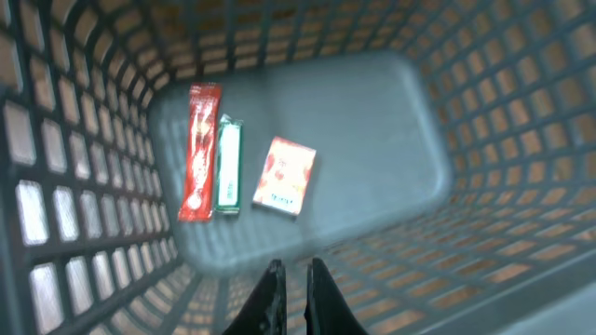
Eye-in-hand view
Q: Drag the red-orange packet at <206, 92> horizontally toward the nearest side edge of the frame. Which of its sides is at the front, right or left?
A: left
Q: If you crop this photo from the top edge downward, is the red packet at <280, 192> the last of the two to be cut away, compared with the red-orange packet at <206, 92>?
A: yes
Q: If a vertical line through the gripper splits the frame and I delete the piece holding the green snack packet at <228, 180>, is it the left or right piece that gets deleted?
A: left
